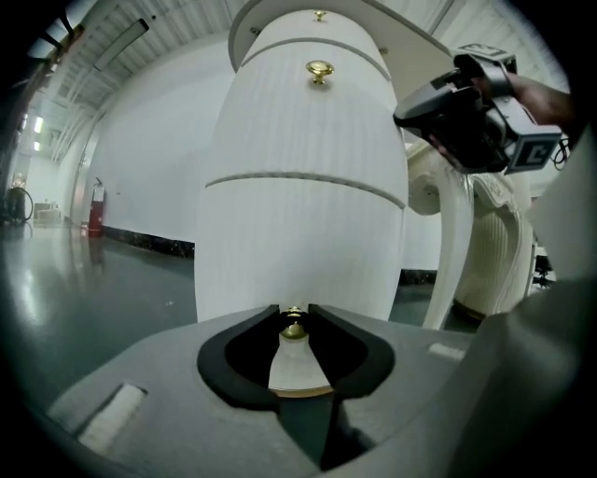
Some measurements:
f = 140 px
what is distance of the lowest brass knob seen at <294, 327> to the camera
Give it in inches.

4.1 in

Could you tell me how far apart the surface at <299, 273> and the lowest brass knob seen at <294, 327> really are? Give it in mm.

46 mm

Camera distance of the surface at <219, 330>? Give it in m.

0.064 m

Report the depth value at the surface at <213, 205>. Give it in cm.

13.5 cm

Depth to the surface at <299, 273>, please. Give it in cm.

10.8 cm

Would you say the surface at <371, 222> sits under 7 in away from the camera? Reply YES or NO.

YES

